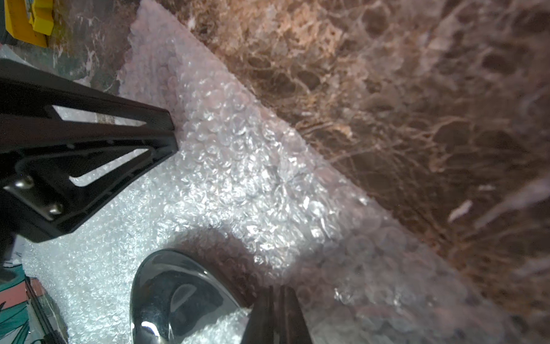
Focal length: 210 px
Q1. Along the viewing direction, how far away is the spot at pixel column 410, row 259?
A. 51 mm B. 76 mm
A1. B

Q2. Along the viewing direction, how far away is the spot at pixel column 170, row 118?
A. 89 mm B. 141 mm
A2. B

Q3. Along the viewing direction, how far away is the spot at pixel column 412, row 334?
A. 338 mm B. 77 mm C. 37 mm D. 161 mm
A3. B

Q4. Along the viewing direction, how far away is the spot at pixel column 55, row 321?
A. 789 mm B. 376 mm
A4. B

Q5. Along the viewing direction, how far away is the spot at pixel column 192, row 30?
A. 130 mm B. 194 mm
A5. A

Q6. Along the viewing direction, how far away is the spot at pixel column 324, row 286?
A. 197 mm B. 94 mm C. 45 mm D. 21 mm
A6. B

